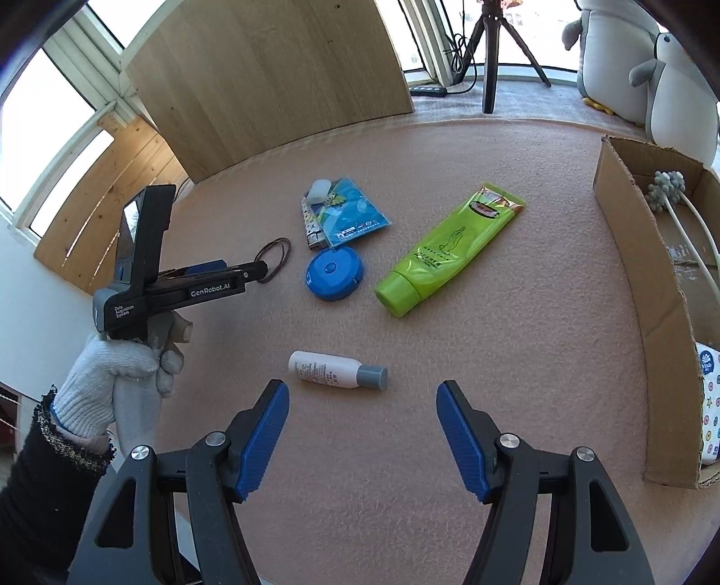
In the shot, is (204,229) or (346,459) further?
(204,229)

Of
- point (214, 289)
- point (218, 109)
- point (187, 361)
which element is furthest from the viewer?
point (218, 109)

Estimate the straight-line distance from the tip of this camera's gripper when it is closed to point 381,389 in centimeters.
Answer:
5.8

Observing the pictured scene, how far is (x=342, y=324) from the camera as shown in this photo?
0.219m

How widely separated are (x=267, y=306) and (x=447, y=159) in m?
0.244

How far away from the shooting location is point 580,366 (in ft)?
0.451

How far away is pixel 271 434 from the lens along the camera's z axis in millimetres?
90

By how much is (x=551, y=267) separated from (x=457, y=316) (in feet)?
0.281

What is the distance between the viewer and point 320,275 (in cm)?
23.1

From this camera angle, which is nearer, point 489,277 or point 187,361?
point 489,277

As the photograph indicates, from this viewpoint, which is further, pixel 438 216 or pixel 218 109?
pixel 218 109

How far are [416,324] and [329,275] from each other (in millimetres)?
83

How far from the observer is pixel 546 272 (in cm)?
17.2

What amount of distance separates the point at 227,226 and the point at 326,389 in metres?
0.307

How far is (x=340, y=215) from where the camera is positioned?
258 mm

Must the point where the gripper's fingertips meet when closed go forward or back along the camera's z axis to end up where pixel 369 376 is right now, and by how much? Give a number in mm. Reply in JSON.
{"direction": "forward", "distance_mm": 46}

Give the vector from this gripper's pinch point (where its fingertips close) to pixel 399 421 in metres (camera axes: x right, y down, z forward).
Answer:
(0.024, 0.035, 0.041)

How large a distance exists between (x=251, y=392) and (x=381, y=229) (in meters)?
0.187

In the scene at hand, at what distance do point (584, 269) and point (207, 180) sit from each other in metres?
0.702

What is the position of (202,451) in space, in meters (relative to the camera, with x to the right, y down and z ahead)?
(-0.048, 0.042, 0.066)

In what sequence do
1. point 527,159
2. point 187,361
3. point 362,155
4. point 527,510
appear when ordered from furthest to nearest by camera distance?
point 362,155 > point 187,361 > point 527,159 > point 527,510

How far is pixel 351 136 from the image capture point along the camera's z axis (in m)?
0.357

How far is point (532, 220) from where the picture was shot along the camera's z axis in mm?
193

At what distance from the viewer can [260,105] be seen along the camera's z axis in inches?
14.45

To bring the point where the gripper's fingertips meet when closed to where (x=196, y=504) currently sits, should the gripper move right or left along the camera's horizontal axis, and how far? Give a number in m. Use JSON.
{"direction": "left", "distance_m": 0.041}

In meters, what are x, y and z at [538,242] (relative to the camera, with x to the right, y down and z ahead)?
(0.140, -0.055, 0.183)

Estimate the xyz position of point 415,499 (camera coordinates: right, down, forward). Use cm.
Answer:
(3.4, 11.7, 14.3)
